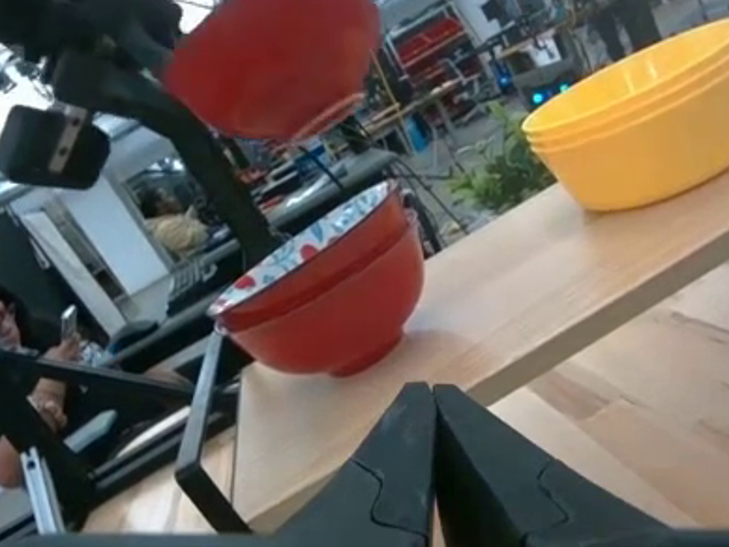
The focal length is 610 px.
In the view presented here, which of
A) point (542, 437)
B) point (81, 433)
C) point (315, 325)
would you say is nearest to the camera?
point (315, 325)

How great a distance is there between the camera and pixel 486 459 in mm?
74

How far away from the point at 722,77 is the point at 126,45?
30.4 centimetres

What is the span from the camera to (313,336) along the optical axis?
27.9cm

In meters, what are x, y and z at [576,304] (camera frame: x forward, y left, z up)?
(0.262, -0.092, -0.013)

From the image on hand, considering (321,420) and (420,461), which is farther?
(321,420)

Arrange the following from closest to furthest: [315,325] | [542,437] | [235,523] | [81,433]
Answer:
[235,523]
[315,325]
[542,437]
[81,433]

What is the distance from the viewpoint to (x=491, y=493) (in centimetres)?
6.7

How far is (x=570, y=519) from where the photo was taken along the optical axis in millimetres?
58

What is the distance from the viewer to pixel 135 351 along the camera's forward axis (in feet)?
3.954

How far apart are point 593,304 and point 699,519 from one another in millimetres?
148

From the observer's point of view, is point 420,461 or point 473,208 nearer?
point 420,461

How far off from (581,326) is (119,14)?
0.288m

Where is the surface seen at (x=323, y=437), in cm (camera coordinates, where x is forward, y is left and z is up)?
(27.2, 1.8, -7.4)

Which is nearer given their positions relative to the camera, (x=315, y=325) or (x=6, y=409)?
(x=315, y=325)

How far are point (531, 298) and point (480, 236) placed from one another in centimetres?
13.3

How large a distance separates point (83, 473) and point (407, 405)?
78.8cm

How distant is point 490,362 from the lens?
255mm

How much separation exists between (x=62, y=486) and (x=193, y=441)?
599 mm

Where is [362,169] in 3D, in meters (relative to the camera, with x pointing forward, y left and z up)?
(1.281, 0.003, 0.216)

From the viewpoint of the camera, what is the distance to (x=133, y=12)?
0.340m

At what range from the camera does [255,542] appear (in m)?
0.035

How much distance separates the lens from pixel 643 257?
0.269 m
